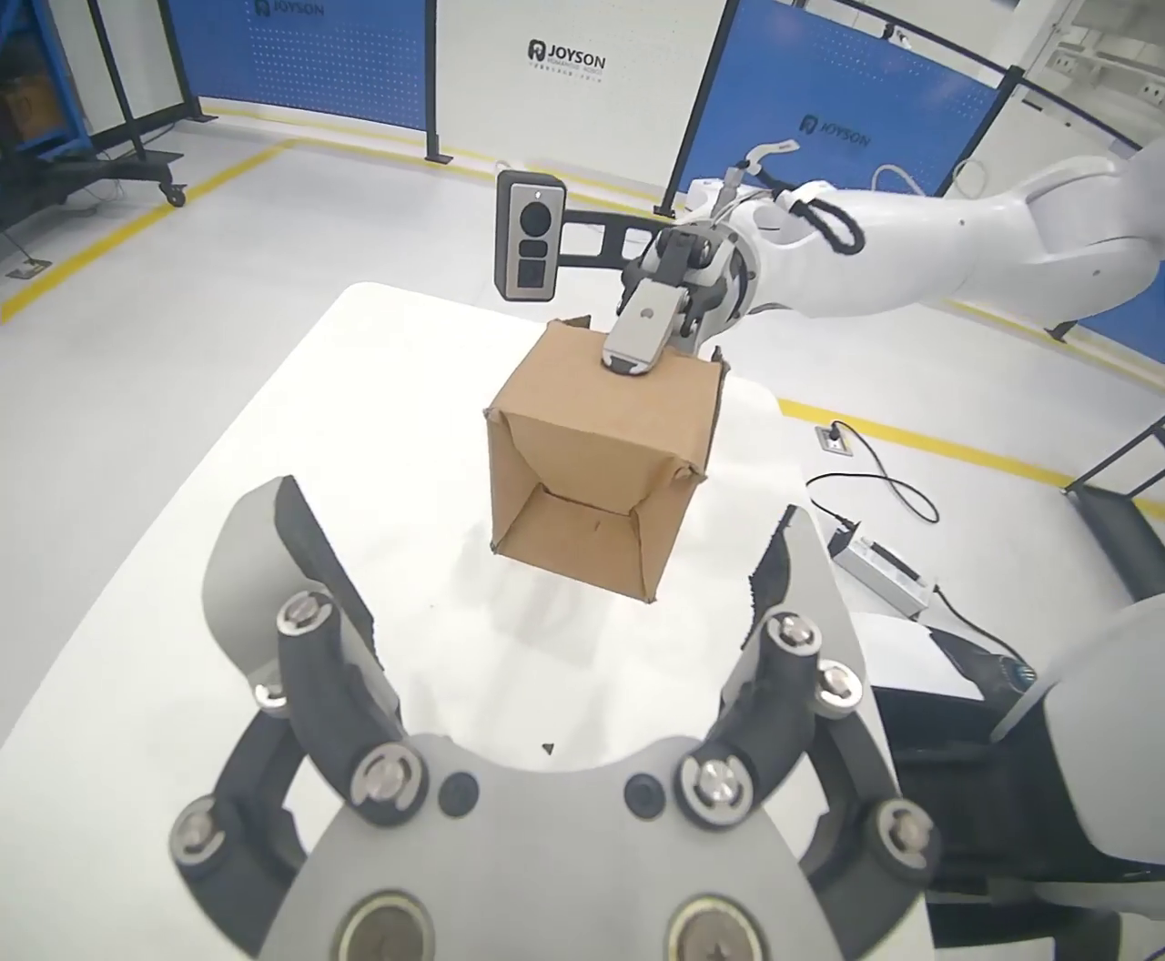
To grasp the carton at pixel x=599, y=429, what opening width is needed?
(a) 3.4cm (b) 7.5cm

b

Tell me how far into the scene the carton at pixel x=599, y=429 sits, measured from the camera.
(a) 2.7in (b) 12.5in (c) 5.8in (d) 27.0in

c

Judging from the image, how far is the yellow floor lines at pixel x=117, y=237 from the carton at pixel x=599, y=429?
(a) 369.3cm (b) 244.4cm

b

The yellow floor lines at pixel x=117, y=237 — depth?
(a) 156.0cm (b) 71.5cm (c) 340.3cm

a

